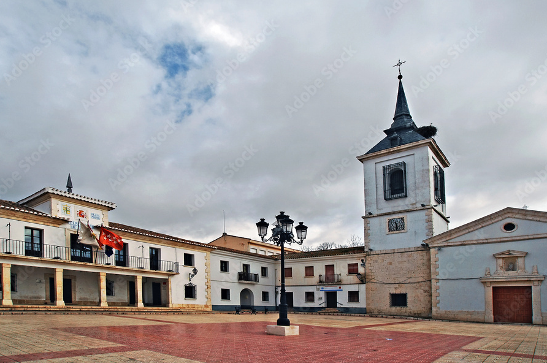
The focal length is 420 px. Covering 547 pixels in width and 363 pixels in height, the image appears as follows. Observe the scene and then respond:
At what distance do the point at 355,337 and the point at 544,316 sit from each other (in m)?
15.8

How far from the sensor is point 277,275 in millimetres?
37572

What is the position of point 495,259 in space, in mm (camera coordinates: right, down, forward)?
(13003, 4575, 24510)

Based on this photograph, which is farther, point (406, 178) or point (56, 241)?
point (406, 178)

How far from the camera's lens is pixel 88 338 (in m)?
9.89

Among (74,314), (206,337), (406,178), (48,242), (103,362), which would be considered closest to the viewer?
(103,362)

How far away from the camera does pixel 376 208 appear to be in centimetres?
3137

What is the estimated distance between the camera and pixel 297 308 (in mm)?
34476

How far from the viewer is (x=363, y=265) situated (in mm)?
31351

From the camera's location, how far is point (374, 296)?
30003mm

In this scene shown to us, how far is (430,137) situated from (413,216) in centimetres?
700

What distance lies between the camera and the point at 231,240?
46.9m

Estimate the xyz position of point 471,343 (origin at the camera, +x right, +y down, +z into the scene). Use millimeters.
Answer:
(5479, 4461, 11599)

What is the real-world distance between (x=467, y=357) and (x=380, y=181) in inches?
922

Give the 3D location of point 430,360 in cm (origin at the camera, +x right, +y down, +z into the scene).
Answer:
(311, 353, 831)

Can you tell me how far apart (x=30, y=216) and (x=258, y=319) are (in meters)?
12.6

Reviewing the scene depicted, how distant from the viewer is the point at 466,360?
8.34 meters

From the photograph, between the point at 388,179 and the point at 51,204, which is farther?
the point at 388,179

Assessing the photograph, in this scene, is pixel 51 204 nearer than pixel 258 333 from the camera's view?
No

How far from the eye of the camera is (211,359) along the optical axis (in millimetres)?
7718

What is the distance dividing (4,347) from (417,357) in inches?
317

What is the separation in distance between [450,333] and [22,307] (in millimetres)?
17296

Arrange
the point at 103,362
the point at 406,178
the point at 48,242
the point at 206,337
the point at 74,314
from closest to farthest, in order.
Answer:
the point at 103,362
the point at 206,337
the point at 74,314
the point at 48,242
the point at 406,178
